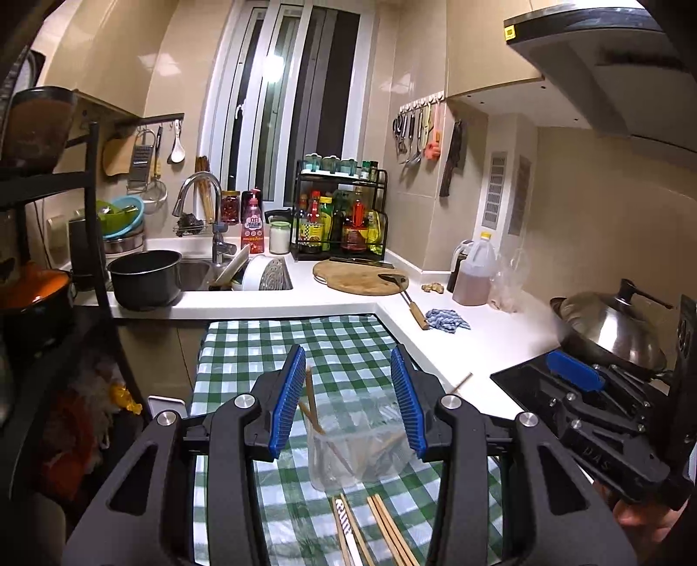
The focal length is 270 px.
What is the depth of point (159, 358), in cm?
64.0
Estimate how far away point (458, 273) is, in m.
0.848
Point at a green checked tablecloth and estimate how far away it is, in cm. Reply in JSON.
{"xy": [336, 344], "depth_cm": 65.0}
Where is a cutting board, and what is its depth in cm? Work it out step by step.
Pixel: (360, 277)
Edges: (313, 273), (395, 284)
Span in pixels = √((395 − 313)² + (284 − 273)²) = 83 px
True span ≈ 28.7 cm
Depth = focal length × true span / span in pixels = 270 × 28.7 / 83 = 93.4 cm
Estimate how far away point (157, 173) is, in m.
0.895
